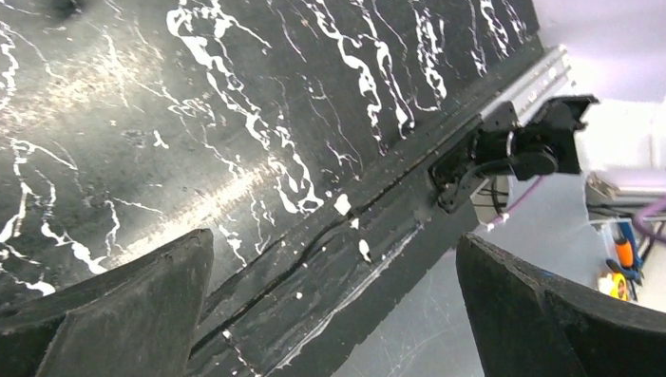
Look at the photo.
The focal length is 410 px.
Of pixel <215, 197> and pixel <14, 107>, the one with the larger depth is pixel <215, 197>.
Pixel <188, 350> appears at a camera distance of 5.1 inches.
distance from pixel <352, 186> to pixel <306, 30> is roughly 6.5 inches
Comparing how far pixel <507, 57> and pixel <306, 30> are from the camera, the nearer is pixel <306, 30>.
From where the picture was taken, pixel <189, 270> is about 5.0 inches away.
